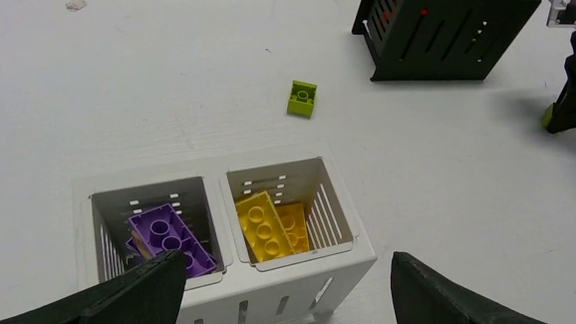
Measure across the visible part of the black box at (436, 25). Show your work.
Real size ~ 22.9 cm
Edges: (354, 25), (523, 25)
Size in pixels = 523 - 354 = 169 px
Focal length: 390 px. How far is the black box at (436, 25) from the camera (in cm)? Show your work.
Depth = focal length * real size / size in pixels = 390 * 22.9 / 169 = 52.8 cm
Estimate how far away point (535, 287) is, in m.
0.431
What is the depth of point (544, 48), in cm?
66.3
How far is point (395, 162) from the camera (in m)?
0.485
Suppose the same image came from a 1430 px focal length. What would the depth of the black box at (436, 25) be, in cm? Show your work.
Depth = focal length * real size / size in pixels = 1430 * 22.9 / 169 = 193.8 cm
